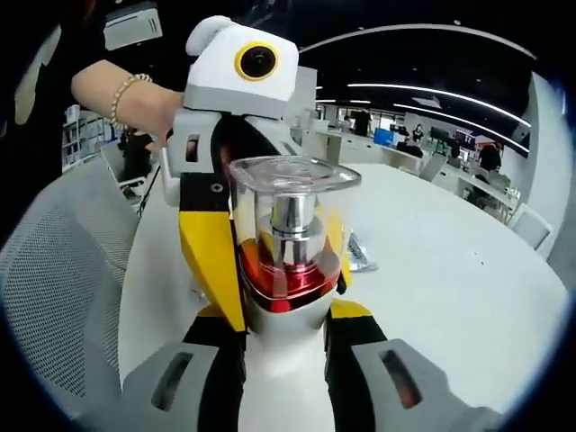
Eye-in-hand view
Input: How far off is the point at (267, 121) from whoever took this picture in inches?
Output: About 5.2 inches.
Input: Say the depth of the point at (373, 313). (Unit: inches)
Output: Roughly 7.1 inches from the viewpoint.
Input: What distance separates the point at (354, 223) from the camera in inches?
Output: Looks like 14.4 inches.
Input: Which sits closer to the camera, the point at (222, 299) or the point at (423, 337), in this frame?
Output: The point at (222, 299) sits closer.
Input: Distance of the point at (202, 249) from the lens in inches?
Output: It's roughly 2.9 inches from the lens.
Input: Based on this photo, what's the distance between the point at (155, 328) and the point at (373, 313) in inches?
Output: 9.7 inches or so.
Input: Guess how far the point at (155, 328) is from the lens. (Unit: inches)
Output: 5.7 inches.
